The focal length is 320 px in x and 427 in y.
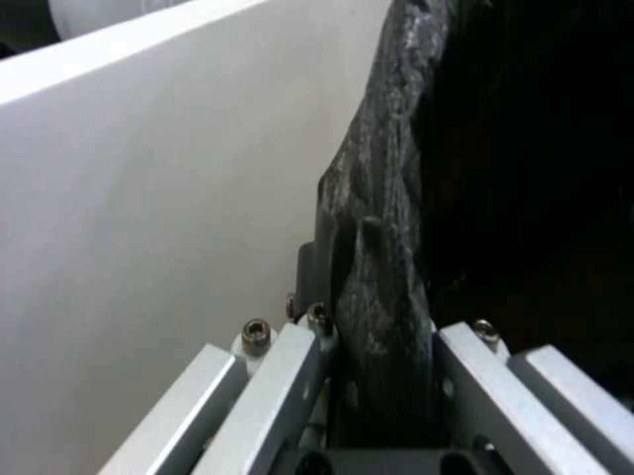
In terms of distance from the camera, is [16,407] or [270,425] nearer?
[270,425]

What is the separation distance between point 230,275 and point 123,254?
0.086 metres

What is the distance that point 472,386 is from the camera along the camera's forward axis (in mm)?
75

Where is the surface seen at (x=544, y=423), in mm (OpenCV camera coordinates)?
(45, 28, 64)

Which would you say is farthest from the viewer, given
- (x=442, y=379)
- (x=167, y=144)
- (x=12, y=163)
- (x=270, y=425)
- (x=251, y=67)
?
(x=251, y=67)

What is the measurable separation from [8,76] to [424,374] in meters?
0.149

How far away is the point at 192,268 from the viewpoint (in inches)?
7.77

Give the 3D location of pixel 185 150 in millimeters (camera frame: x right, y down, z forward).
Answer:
(-71, -34, 171)

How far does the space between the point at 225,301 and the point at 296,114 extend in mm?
122

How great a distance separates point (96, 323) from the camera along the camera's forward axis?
0.490ft

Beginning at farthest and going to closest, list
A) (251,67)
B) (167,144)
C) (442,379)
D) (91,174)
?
1. (251,67)
2. (167,144)
3. (91,174)
4. (442,379)

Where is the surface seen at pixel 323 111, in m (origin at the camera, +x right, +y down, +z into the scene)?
(0.005, -0.086, 0.299)

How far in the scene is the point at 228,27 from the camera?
17.6 centimetres

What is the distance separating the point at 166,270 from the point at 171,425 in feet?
0.415

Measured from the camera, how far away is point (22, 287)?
4.72 inches

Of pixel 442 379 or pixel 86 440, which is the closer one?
pixel 442 379

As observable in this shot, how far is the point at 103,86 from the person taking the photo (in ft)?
0.418

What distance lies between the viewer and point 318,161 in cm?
31.8

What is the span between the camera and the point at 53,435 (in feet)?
0.474

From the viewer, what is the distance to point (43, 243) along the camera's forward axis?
0.122 m

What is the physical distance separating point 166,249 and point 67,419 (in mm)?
73

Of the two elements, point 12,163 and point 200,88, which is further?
point 200,88

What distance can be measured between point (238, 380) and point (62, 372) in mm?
109
